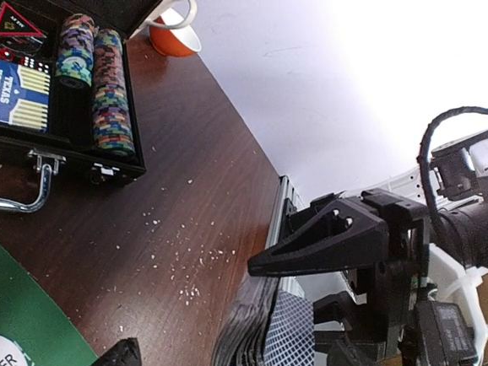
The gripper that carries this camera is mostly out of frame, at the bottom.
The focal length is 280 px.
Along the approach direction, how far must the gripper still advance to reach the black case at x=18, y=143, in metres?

0.095 m

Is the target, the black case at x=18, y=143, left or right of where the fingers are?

left

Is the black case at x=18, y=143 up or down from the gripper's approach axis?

up

